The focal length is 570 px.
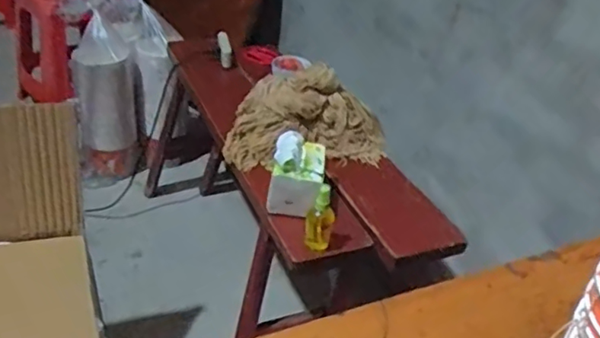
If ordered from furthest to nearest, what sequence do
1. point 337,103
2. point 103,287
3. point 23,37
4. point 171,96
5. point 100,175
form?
point 23,37, point 100,175, point 171,96, point 103,287, point 337,103

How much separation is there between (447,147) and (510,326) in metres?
0.743

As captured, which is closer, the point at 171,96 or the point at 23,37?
the point at 171,96

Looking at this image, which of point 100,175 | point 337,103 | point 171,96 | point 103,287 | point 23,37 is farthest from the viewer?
point 23,37

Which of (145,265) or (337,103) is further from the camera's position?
(145,265)

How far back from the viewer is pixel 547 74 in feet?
3.291

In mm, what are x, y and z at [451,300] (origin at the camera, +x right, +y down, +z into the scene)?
(167, 144, 625)

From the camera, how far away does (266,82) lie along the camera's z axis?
120.5cm

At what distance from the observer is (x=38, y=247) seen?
1006 millimetres

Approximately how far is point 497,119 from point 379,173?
0.887 ft

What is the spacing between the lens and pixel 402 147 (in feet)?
4.677

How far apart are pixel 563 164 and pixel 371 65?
0.602 m

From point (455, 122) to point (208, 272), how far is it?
0.790m

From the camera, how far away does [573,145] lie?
3.205 ft

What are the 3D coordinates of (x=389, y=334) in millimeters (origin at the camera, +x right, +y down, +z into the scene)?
(91, 168, 576)

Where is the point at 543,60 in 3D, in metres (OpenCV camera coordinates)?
(0.431, -0.192, 1.009)

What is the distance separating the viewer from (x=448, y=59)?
123.6cm

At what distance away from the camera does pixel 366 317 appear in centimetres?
58.7

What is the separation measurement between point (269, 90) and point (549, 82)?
1.757 feet

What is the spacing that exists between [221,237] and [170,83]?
474 millimetres

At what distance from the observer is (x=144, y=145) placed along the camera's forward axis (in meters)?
1.839

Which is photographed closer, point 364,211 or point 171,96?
point 364,211

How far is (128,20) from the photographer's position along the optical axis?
191.0 cm
